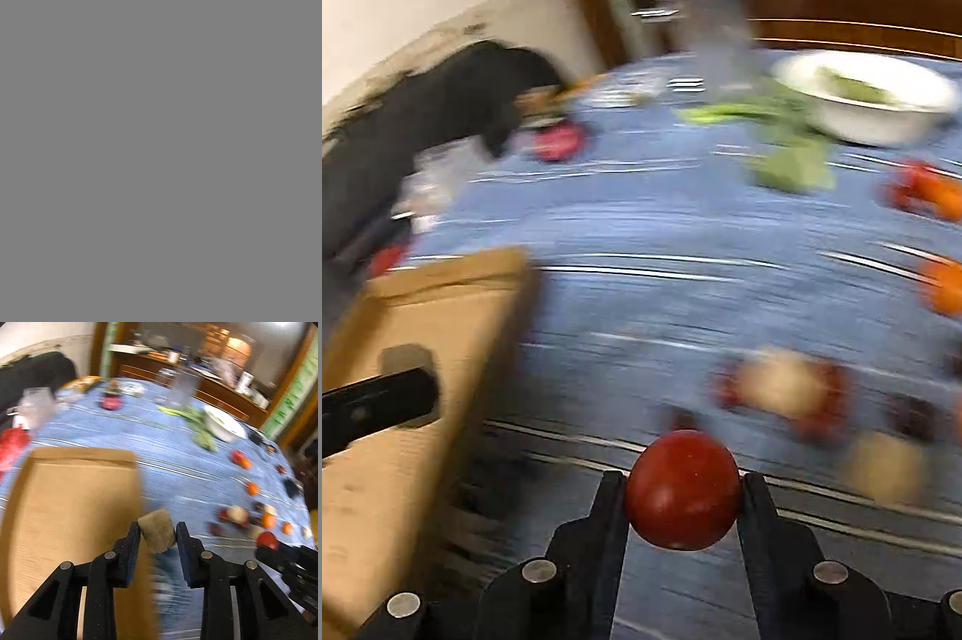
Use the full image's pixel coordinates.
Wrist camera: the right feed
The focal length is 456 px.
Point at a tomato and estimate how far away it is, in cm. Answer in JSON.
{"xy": [683, 500], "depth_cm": 10.6}
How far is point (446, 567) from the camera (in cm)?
21.8
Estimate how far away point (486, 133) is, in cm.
107.9
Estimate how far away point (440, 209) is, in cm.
75.5
